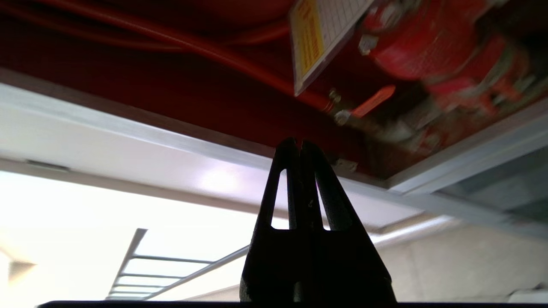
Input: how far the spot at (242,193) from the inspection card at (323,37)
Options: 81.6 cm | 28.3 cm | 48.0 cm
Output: 81.6 cm
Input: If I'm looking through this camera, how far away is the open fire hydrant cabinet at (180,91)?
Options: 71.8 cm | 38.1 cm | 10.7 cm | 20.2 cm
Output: 38.1 cm
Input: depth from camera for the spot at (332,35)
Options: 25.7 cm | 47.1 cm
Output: 25.7 cm
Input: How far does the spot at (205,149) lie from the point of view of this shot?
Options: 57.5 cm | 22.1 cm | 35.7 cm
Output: 35.7 cm
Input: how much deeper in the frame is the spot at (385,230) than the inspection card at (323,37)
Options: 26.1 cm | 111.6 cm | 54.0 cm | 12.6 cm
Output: 111.6 cm
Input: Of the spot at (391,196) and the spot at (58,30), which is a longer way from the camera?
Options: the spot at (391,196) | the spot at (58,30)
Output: the spot at (391,196)
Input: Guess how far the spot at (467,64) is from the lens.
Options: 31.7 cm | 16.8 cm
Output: 31.7 cm
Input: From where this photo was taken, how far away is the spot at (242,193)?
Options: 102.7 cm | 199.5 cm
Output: 102.7 cm
